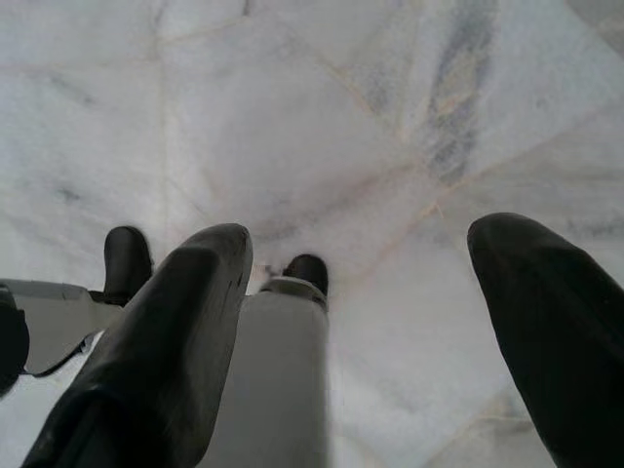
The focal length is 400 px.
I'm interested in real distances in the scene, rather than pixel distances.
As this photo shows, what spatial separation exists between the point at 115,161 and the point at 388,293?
0.49 m

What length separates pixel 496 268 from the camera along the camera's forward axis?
0.277ft

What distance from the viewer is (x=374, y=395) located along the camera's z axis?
64.4 cm

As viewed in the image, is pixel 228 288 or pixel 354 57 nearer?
pixel 228 288

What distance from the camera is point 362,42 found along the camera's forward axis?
23.73 inches

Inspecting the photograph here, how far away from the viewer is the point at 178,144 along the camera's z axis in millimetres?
635

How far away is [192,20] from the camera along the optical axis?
0.62 metres

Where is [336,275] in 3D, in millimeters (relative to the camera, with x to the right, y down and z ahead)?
(41, 74, 630)

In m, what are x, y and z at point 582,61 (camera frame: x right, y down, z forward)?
(0.408, -0.251, 0.590)

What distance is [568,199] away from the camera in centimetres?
60.6

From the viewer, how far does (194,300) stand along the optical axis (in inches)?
2.57

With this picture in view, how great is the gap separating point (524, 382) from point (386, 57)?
1.994 ft

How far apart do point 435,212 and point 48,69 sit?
2.172 ft

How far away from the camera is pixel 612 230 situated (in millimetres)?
607

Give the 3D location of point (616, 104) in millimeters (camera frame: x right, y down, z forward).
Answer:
(461, -187, 593)

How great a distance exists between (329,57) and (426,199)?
0.27 meters

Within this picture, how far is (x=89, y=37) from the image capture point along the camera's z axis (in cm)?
63.1

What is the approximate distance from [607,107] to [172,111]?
2.207ft

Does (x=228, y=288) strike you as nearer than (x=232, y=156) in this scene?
Yes

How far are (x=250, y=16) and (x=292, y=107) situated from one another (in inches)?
6.09
